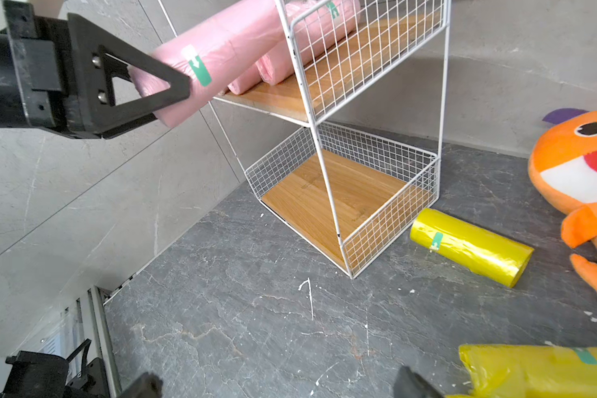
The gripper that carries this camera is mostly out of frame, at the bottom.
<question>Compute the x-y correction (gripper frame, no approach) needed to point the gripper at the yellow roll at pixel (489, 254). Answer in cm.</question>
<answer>24.3 cm to the right; 8.3 cm down.</answer>
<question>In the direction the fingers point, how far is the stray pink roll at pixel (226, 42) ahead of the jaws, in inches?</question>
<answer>7.9 in.</answer>
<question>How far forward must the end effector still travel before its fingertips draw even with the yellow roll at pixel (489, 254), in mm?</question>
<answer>218 mm.</answer>
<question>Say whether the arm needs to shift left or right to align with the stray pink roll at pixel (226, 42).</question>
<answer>Left.</answer>
